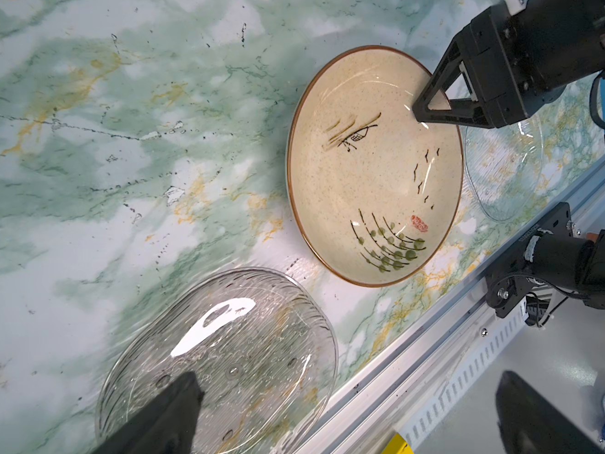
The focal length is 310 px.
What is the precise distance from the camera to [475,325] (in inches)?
14.03

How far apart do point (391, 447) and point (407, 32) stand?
1.236 feet

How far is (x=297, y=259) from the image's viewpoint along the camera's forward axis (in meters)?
0.25

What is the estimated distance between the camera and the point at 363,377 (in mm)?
296

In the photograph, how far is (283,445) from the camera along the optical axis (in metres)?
0.27

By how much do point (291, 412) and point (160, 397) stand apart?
0.21m

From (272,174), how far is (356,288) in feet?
0.40

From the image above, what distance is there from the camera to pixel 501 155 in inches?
13.36

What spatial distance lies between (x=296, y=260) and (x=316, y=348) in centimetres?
7.5

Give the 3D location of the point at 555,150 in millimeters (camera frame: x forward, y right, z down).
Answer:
(391, 363, -102)

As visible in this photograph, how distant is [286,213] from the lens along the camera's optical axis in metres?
0.24

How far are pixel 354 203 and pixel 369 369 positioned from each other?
154 millimetres

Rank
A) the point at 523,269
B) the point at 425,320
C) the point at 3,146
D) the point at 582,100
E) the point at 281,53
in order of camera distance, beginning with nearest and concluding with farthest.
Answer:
the point at 3,146, the point at 281,53, the point at 425,320, the point at 523,269, the point at 582,100

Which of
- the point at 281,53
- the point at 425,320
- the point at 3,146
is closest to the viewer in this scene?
the point at 3,146

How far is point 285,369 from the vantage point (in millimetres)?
259

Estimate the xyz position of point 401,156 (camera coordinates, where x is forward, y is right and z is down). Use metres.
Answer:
(0.270, 0.092, -0.061)

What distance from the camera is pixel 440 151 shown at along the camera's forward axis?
0.28 metres

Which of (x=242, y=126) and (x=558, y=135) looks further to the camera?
(x=558, y=135)

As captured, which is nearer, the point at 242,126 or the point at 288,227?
the point at 242,126

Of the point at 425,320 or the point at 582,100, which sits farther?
the point at 582,100

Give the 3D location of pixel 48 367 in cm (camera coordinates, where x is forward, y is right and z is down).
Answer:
(20.0, -14.0, 7.2)

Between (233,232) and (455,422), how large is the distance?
13.47 inches

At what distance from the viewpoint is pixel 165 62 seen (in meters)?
0.20
